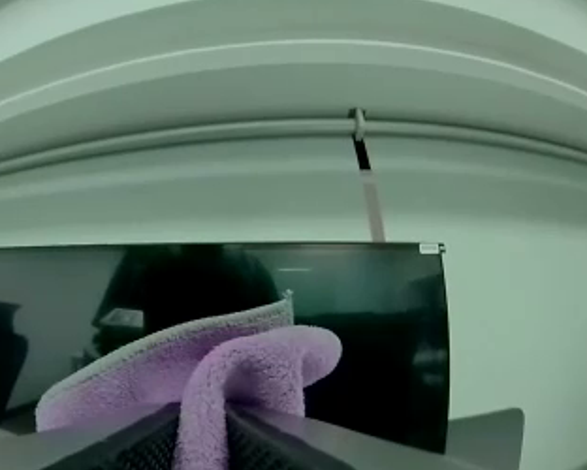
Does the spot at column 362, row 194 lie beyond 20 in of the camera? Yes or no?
Yes
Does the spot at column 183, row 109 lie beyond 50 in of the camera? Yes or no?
No
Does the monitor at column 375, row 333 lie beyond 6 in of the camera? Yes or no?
Yes
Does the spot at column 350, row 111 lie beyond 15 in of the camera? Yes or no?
Yes
